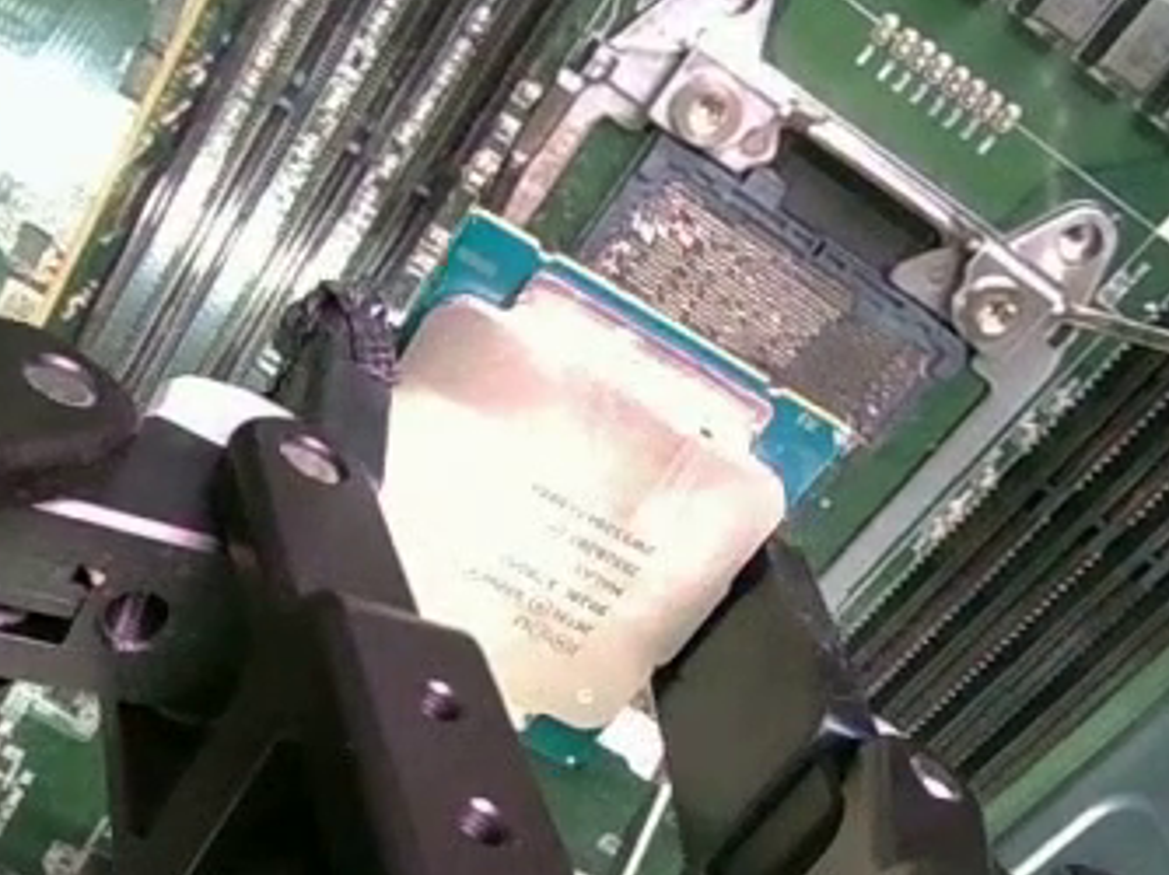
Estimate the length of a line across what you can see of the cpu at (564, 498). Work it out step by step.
True size ≈ 4.3 cm
Edges: (395, 385), (718, 601)
Size in the image = √((718 − 395)² + (601 − 385)²) = 389 px
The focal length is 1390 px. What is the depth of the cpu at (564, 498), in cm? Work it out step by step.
Distance from the camera = focal length × true size / size in the image = 1390 × 4.3 / 389 = 15.4 cm
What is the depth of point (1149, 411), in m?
0.19
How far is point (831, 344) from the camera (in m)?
0.19
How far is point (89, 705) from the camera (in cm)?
23.3
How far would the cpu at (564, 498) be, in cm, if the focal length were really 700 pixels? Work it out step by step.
Distance from the camera = focal length × true size / size in the image = 700 × 4.3 / 389 = 7.7 cm
